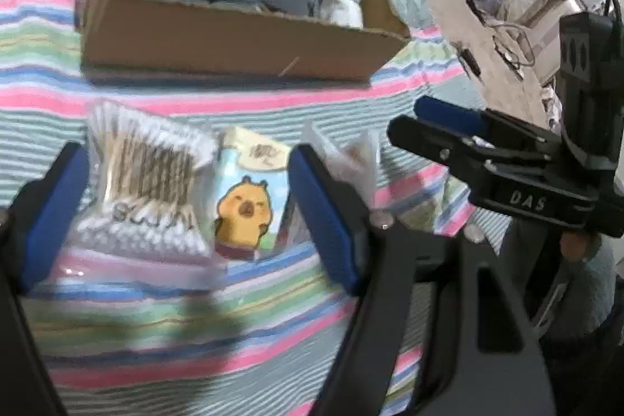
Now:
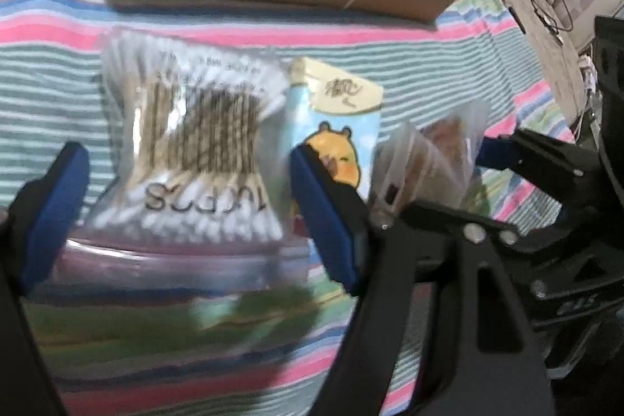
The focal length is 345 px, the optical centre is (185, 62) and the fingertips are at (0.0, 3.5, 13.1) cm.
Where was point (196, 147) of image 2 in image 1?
[149, 183]
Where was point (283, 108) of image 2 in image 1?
[211, 164]
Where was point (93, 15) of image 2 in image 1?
[73, 87]
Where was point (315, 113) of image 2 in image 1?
[239, 169]
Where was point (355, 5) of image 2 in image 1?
[289, 74]
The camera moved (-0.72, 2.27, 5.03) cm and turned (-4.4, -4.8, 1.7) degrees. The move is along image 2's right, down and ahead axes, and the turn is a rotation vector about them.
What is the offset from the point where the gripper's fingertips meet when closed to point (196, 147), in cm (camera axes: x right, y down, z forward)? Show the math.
Same point in image 1: (149, 183)
Lens distortion: too large to triangulate
Depth by eye ≈ 9.9 cm
Right of the camera = (x - centre x) × depth / focal length = (196 - 185) × 9.9 / 345 = 0.3 cm
Down from the camera = (y - centre y) × depth / focal length = (147 - 62) × 9.9 / 345 = 2.4 cm
Offset = (right, down, depth) - fingertips = (0.3, 2.4, 9.9) - (0.0, 3.5, 13.1) = (0.3, -1.1, -3.2) cm
Between the fingers? maybe
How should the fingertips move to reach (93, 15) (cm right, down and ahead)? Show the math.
Same point in image 1: (73, 87)
Lens distortion: small
Without the rotation = (73, 87) rotated by (4.4, 4.8, -1.7) degrees = (105, 63)
Parallax in y = 63 - 15 = 48 px
Pixels from centre = 63 - 62 = 1 px
Depth = (focal length × move down - pixels from centre × move ahead) / parallax = (345 × 2.27 - 1 × 5.03) / 48 = (783.15 - 5.03) / 48 = 778.12 / 48 = 16.2 cm
Right of the camera ≈ -4.5 cm
Down from the camera ≈ -2.3 cm
Offset = (right, down, depth) - fingertips = (-4.5, -2.3, 16.2) - (0.0, 3.5, 13.1) = (-4.5, -5.8, 3.1) cm
Between the fingers? no
